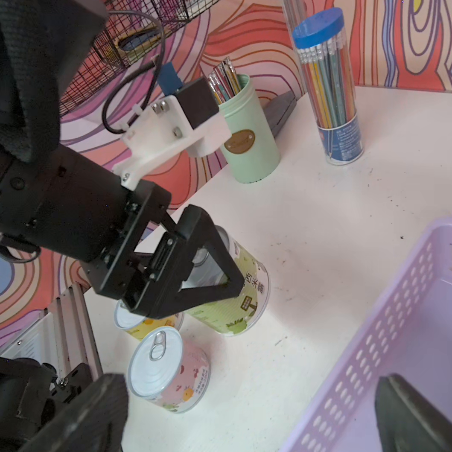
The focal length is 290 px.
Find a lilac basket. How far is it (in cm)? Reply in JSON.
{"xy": [430, 336], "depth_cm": 28.9}
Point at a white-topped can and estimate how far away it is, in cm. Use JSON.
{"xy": [168, 369], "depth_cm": 31.2}
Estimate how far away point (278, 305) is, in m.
0.381
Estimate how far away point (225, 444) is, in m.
0.302
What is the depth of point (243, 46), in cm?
65.0
